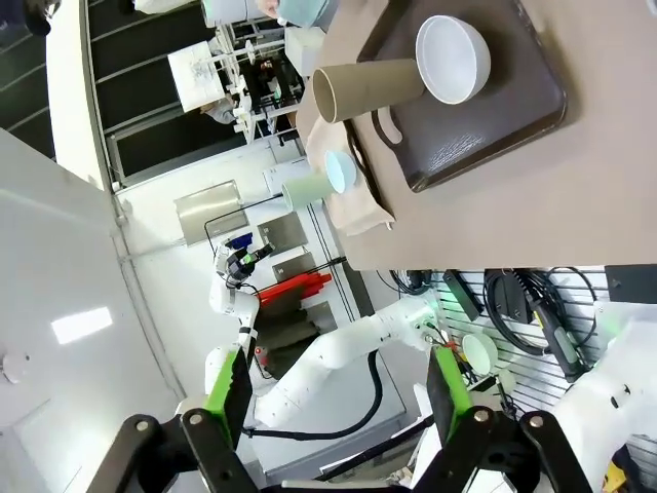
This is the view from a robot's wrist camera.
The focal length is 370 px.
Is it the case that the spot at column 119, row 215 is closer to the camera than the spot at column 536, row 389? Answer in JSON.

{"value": false}

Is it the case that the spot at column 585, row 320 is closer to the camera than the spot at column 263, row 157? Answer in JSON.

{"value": true}

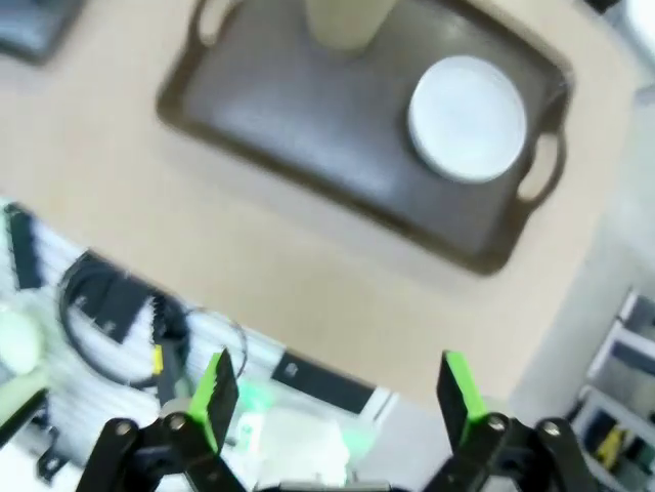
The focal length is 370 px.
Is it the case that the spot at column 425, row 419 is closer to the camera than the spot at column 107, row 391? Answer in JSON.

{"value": false}

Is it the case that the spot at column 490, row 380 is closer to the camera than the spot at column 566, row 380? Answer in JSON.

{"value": true}

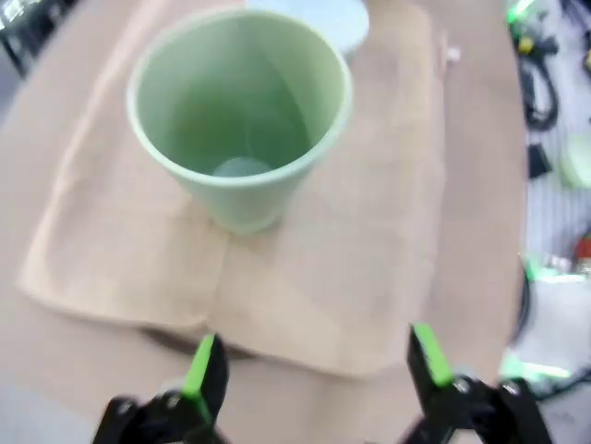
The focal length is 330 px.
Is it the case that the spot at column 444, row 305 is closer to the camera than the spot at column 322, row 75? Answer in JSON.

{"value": false}

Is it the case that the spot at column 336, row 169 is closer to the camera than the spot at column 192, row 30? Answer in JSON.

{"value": false}

